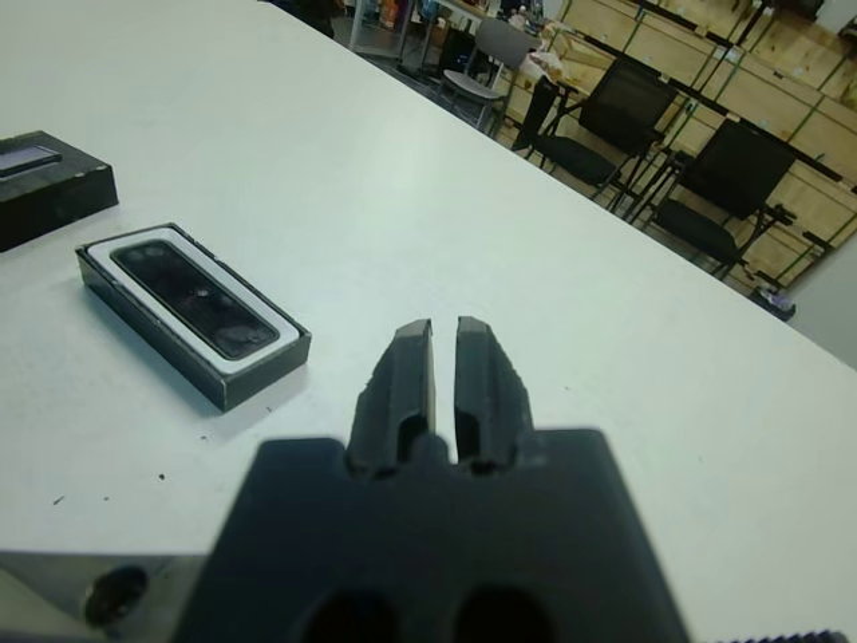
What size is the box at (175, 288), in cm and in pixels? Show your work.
Real span ≈ 10.8 cm
Edges: (118, 236), (275, 381)
Span in the image = sqrt((275 - 118)^2 + (381 - 236)^2) = 214 px
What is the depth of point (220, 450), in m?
0.166
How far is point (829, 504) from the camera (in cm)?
28.9
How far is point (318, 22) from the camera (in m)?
1.911
